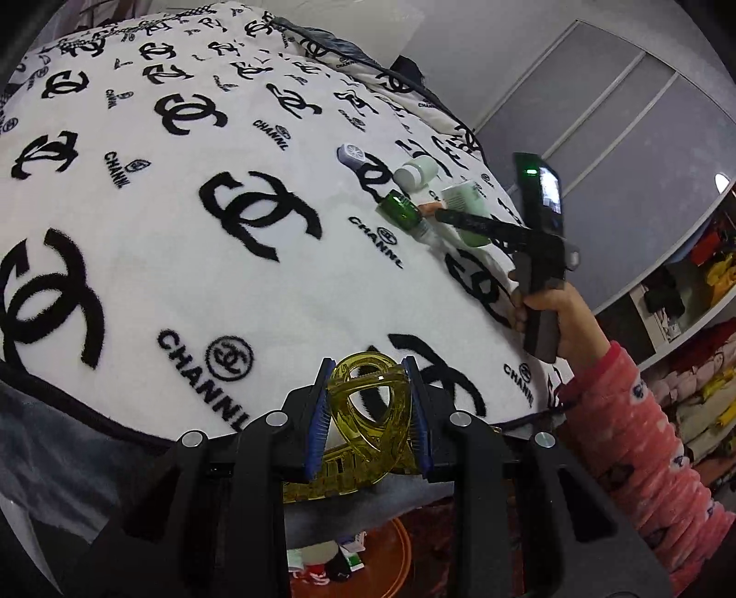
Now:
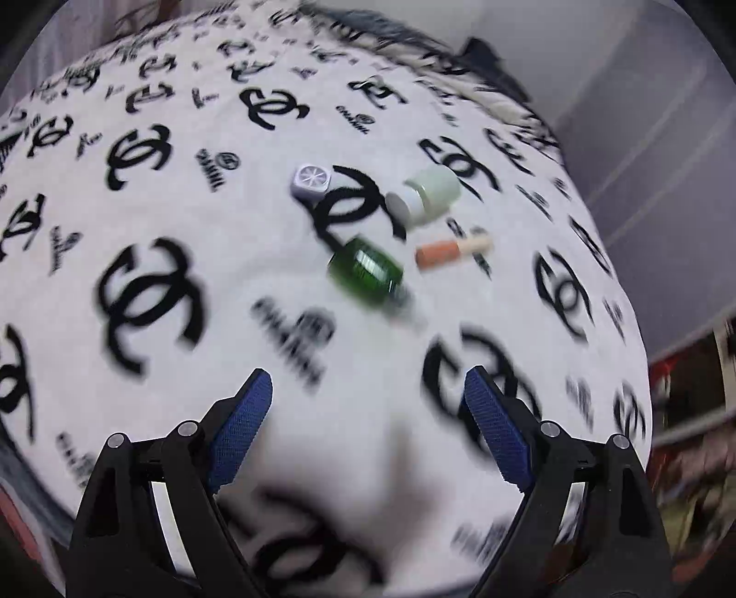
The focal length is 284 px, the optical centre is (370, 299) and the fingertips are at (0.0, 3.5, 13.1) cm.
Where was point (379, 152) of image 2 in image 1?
[376, 144]
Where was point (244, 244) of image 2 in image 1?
[323, 184]
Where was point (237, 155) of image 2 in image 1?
[286, 129]
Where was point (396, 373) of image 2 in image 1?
[435, 266]
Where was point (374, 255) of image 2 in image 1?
[405, 200]
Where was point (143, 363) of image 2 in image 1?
[274, 251]
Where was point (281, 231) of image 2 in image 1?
[343, 181]
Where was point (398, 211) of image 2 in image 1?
[405, 181]
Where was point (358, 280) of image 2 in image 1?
[400, 214]
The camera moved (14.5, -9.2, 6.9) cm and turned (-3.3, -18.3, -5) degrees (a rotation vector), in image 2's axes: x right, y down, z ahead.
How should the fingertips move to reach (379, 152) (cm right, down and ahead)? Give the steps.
Same point in image 1: (376, 144)
Lens distortion: large, but it mostly cancels out here
With the camera's turn undone = (376, 144) rotated by (3.3, 18.3, 5) degrees = (489, 115)
Parallax in x = 489 − 379 = 110 px
Pixels from centre = 489 − 370 = 119 px
Depth = (focal length × move right − pixels from centre × move ahead) ÷ parallax = (284 × 14.5 − 119 × 6.9) ÷ 110 = (4118 − 821.1) ÷ 110 = 3296.9 ÷ 110 = 30.0 cm
Right of the camera ≈ 1.0 cm
Down from the camera ≈ -17.2 cm
From the fingertips = (right, down, depth) − fingertips = (1.0, -17.2, 30.0) − (0.0, 3.5, 13.1) = (1.0, -20.7, 16.9) cm
Would closing now pinch that exact spot? no
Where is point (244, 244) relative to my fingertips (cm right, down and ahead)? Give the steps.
Same point in image 1: (323, 184)
Lens distortion: small
With the camera's turn undone = (323, 184) rotated by (3.3, 18.3, 5) degrees = (426, 164)
Parallax in x = 426 − 244 = 182 px
Pixels from centre = 426 − 370 = 56 px
Depth = (focal length × move right − pixels from centre × move ahead) ÷ parallax = (284 × 14.5 − 56 × 6.9) ÷ 182 = (4118 − 386.4) ÷ 182 = 3731.6 ÷ 182 = 20.5 cm
Right of the camera ≈ -9.9 cm
Down from the camera ≈ -4.3 cm
From the fingertips = (right, down, depth) − fingertips = (-9.9, -4.3, 20.5) − (0.0, 3.5, 13.1) = (-9.9, -7.8, 7.4) cm
Would closing now pinch that exact spot? no
